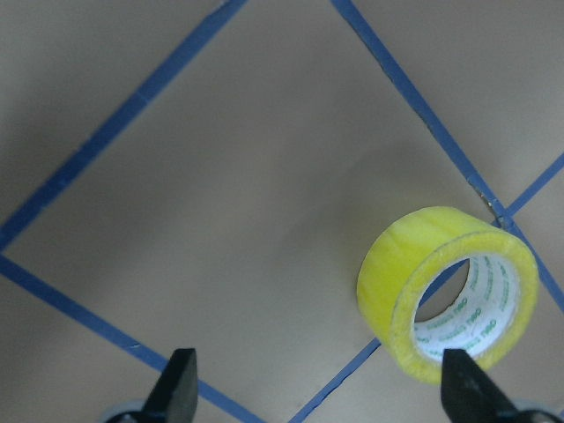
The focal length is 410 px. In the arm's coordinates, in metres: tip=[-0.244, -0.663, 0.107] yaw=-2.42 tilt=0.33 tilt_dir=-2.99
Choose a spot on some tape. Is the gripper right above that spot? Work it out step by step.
Tape: at (486, 319)
Where the gripper would land: (256, 256)
Error right in the picture ~ 0.155 m
Error up in the picture ~ -0.055 m
Picture right, in the arm's axes = (cos(yaw), sin(yaw)) = (cos(-2.42), sin(-2.42)) = (-0.751, -0.661)
Picture up, in the arm's axes = (-sin(yaw), cos(yaw)) = (0.661, -0.751)
Move = error right * picture right + error up * picture up = 0.155 * (-0.751, -0.661) + (-0.055) * (0.661, -0.751) = (-0.153, -0.061) m
Goal = tip + move = (-0.244, -0.663) + (-0.153, -0.061) = (-0.397, -0.724) m
Distance to move = sqrt((-0.153)**2 + (-0.061)**2) = 0.165 m
Lined up (within 0.02 m)? 0.165 >= 0.02, so no
